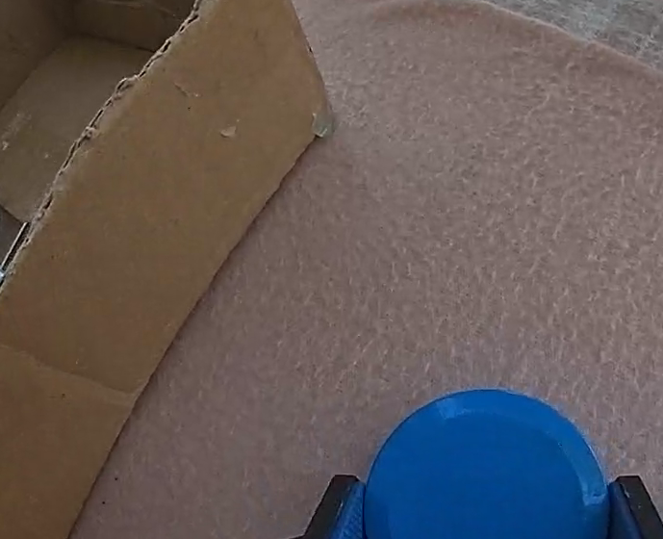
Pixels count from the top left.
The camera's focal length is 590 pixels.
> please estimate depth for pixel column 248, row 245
16.4 cm.
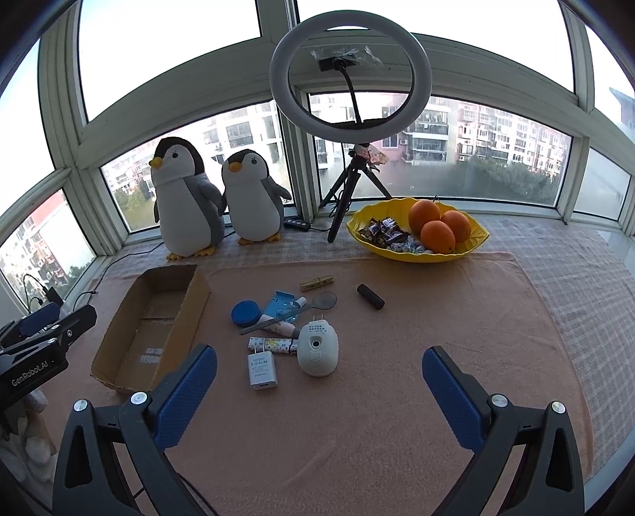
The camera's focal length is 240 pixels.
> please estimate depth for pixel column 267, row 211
51.2 cm.
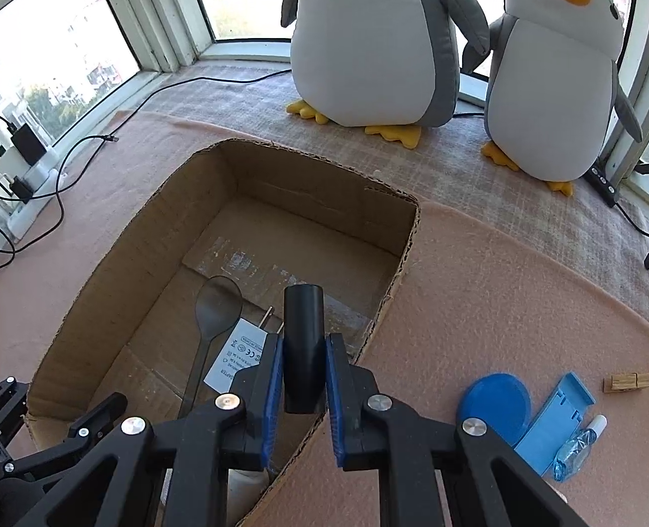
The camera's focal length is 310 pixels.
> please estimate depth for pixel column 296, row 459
10.7 cm.
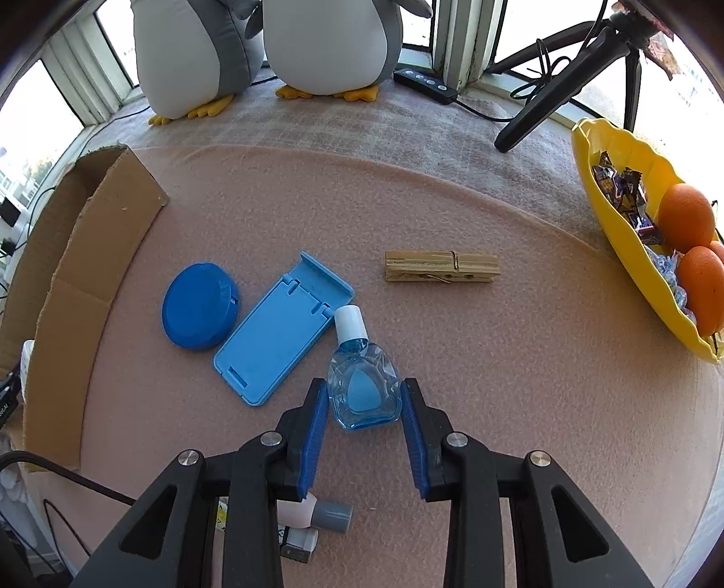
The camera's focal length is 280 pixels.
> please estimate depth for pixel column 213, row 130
20.4 cm.
